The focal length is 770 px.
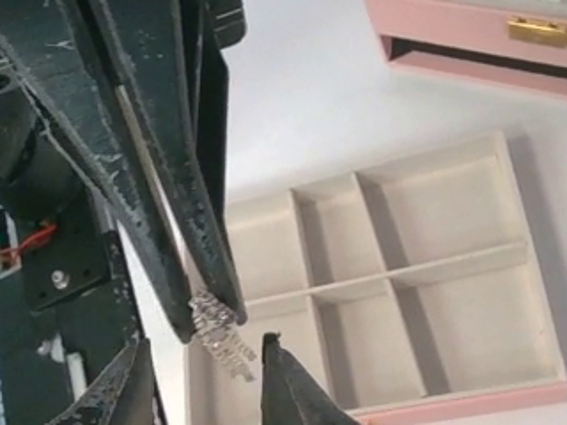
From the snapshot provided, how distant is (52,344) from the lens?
547 mm

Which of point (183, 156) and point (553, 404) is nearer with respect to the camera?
point (183, 156)

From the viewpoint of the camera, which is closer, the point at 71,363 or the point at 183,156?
the point at 183,156

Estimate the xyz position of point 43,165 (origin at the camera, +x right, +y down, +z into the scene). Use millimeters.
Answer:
(-182, -35, 568)

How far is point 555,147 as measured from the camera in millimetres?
501

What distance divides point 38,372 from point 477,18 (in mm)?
380

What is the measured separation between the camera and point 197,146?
0.189m

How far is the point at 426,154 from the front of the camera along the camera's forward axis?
1.654 ft

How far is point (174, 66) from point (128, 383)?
6.8cm

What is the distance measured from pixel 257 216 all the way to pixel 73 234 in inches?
6.01

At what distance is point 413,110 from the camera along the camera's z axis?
0.547 m

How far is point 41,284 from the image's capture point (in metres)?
0.573

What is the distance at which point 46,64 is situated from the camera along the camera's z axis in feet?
0.493

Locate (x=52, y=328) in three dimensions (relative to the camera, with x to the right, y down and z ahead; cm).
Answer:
(-17.4, 8.7, 55.5)

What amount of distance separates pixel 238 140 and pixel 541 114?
0.213m

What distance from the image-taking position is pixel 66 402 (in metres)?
0.519

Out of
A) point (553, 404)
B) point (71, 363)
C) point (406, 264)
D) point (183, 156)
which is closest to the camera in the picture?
point (183, 156)

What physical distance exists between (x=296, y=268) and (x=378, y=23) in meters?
0.173

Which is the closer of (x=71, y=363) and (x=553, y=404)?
(x=553, y=404)

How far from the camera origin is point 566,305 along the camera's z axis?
0.451 meters

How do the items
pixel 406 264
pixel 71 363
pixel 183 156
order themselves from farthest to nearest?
1. pixel 71 363
2. pixel 406 264
3. pixel 183 156

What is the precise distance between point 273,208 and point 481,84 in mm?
163

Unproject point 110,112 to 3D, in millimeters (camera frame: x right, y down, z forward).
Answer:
(-35, -20, 155)
